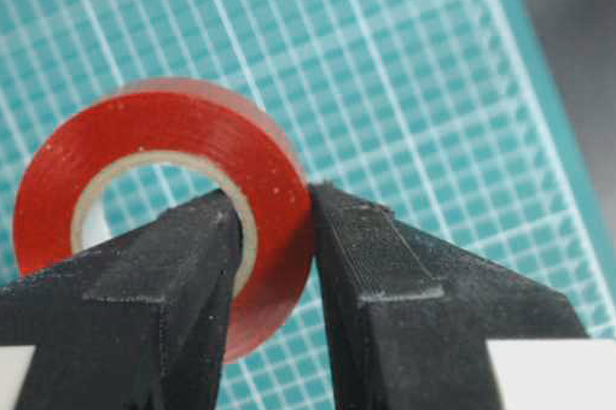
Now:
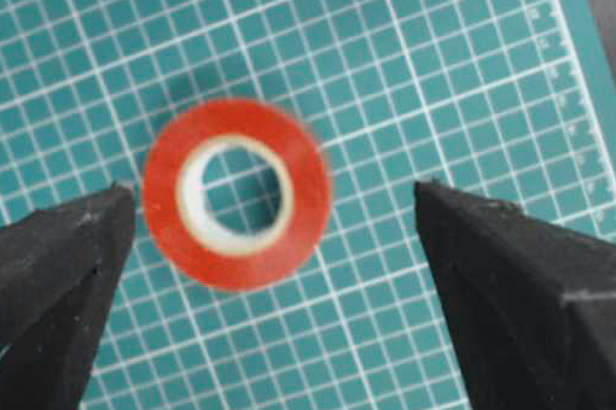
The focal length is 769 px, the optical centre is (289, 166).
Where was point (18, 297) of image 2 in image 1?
on the gripper
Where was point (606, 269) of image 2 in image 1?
on the gripper
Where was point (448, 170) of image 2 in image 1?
[387, 78]
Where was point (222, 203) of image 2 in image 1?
hidden
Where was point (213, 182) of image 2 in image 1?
hidden
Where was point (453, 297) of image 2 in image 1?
on the gripper
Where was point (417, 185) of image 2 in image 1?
moved
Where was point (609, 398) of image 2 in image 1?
on the gripper
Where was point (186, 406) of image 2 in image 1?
hidden
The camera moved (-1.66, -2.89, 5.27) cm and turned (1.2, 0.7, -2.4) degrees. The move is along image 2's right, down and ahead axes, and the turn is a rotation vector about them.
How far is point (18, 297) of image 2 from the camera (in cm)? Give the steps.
Same point in image 1: it moves with the camera, so can't triangulate
Estimated depth ≈ 10.3 cm
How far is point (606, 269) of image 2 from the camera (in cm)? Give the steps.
Same point in image 1: it moves with the camera, so can't triangulate
Estimated depth ≈ 10.3 cm
